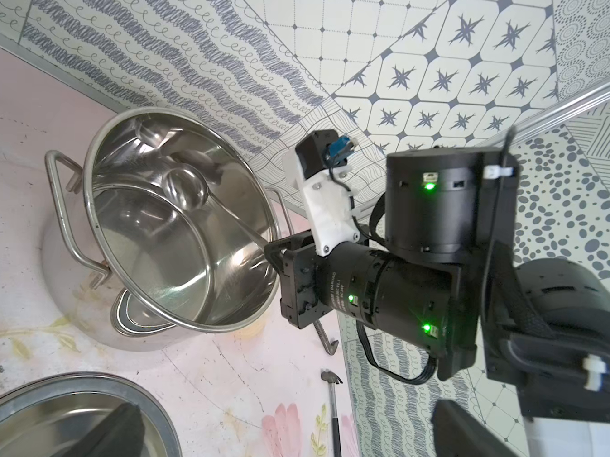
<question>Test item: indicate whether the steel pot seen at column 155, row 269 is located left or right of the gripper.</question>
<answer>left</answer>
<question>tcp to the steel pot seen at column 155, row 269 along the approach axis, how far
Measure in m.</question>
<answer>0.345</answer>
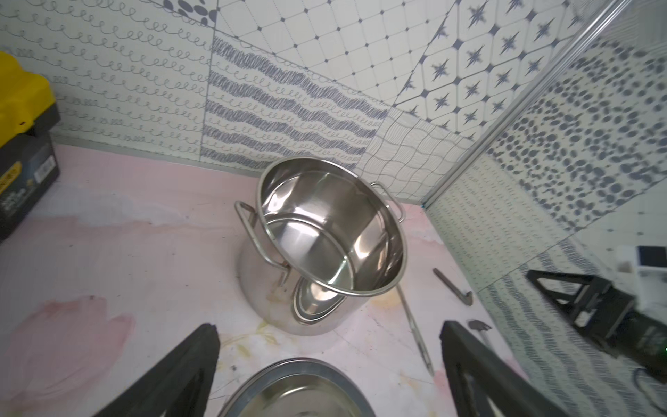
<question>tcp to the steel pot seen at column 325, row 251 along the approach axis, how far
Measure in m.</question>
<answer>0.369</answer>
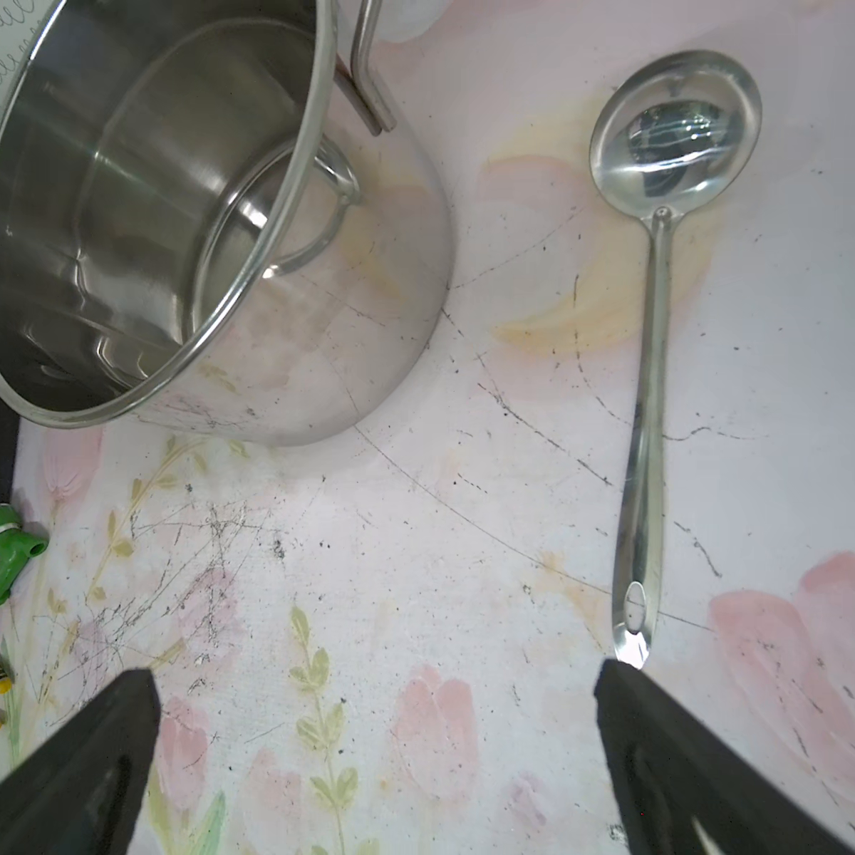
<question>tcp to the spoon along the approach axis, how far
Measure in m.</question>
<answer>0.206</answer>
